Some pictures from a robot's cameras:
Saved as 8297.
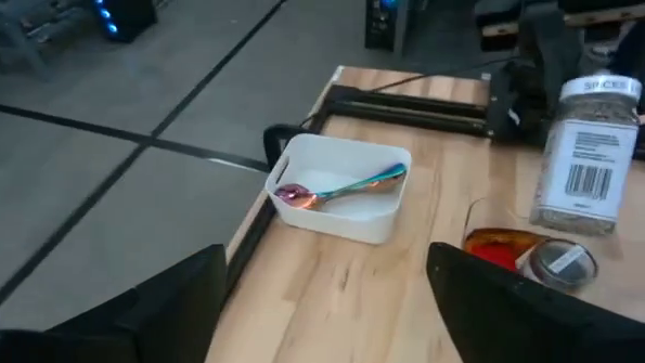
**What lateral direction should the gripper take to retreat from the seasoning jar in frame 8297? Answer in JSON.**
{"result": "left"}

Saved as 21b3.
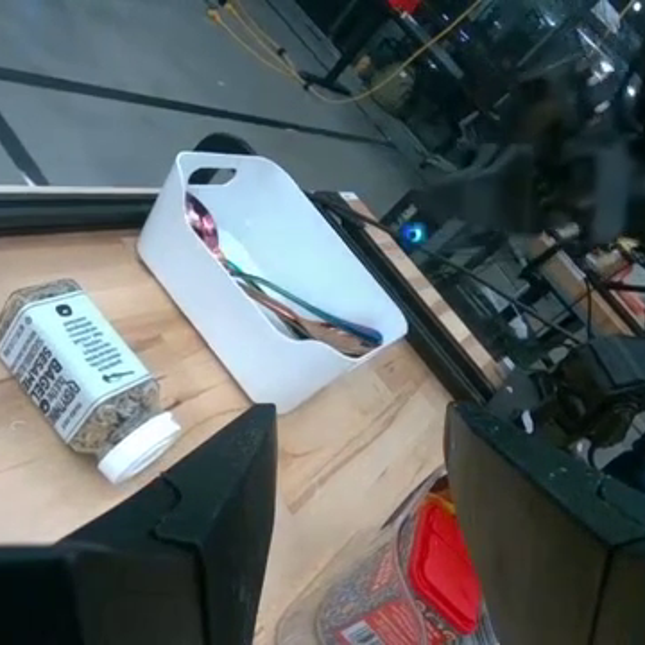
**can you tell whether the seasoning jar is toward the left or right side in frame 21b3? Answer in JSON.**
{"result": "left"}

